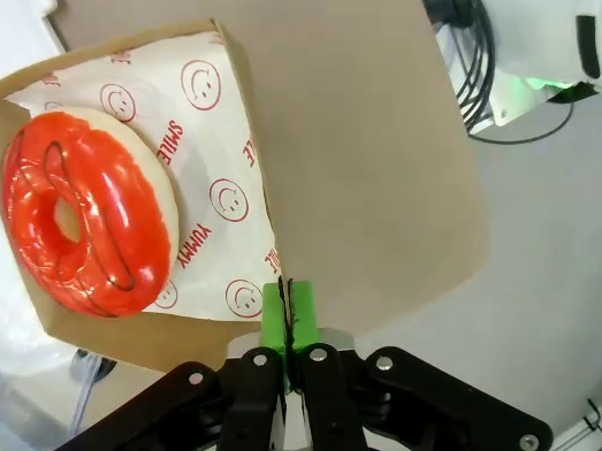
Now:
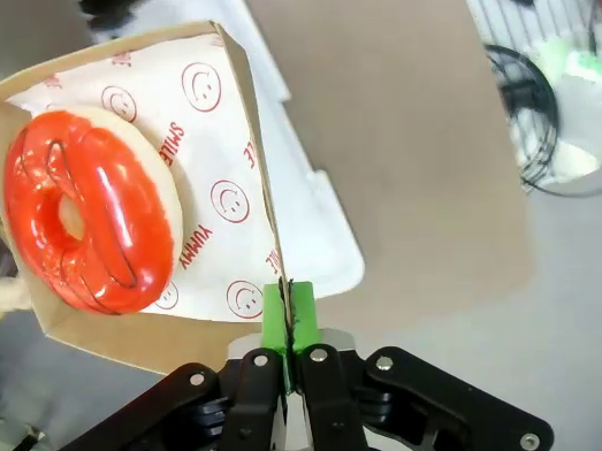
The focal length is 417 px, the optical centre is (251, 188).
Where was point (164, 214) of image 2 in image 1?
moved
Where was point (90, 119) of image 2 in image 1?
moved
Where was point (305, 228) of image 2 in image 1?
hidden
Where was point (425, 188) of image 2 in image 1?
[307, 134]
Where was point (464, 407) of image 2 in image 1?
on the gripper
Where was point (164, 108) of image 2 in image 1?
moved
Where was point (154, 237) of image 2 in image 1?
moved
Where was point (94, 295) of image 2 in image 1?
moved
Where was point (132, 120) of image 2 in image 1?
moved
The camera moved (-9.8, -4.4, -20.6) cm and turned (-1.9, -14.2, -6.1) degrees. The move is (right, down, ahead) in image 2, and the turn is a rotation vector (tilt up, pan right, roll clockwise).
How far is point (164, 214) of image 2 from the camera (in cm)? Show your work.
Same point in image 1: it moved, so can't triangulate
Depth ≈ 14.4 cm
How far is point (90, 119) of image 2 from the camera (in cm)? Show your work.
Same point in image 1: it moved, so can't triangulate
Depth ≈ 14.3 cm
